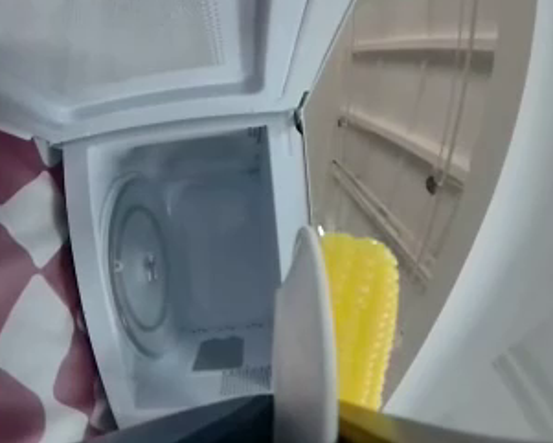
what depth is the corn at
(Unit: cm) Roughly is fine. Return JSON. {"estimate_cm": 11}
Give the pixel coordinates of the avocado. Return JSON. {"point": null}
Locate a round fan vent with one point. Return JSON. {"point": null}
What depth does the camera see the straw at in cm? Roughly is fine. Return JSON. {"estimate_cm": null}
